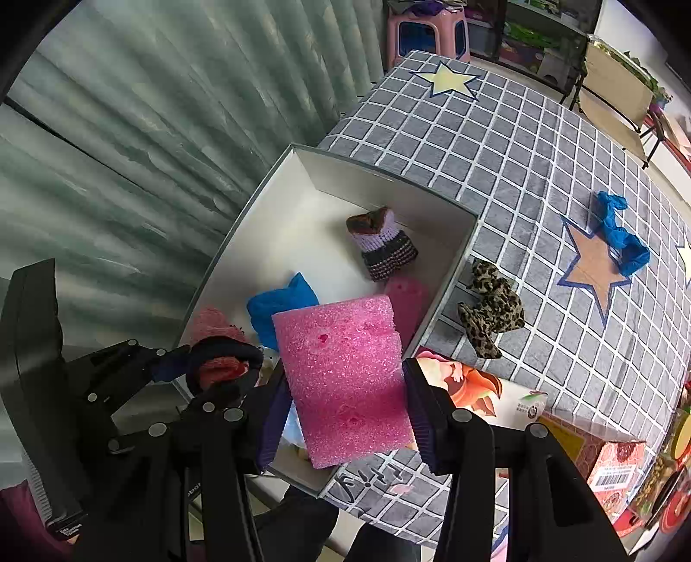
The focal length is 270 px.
Operator: Distance from camera: which is greater, the point at (502, 382) or the point at (312, 198)?
Robot: The point at (312, 198).
Operator: If I drew a straight line from the point at (312, 198) to the point at (502, 382), how long would it be?
Robot: Around 304 mm.
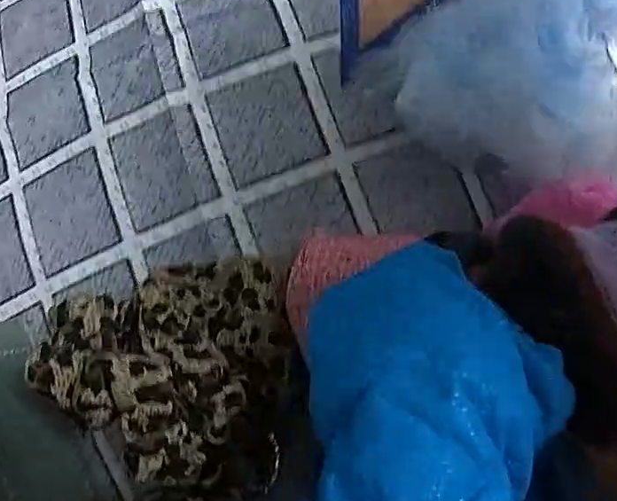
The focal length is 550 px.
Operator: Distance from camera: which is greater, the point at (468, 44) or the point at (381, 183)?
Robot: The point at (381, 183).
Operator: If I drew a straight line from the point at (6, 154) to the point at (561, 140), how long would it be?
Robot: Around 195 mm.
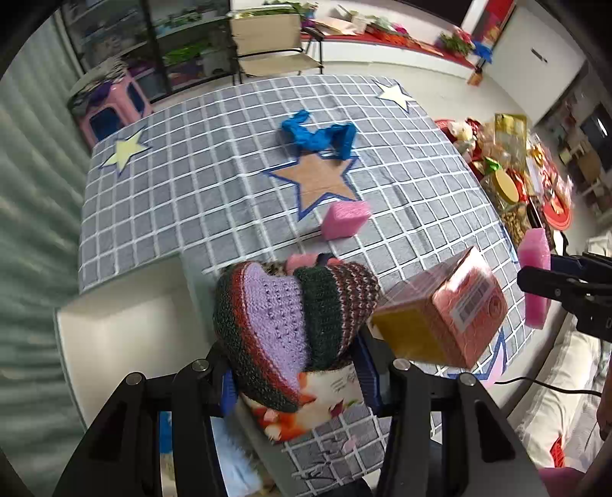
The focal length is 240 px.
Operator: Distance from camera: which is greater, the point at (438, 416) or the point at (424, 182)?
Robot: The point at (424, 182).
Operator: If I drew a straight line from the point at (381, 155) to the point at (243, 128), how long would it be?
Robot: Around 249 mm.
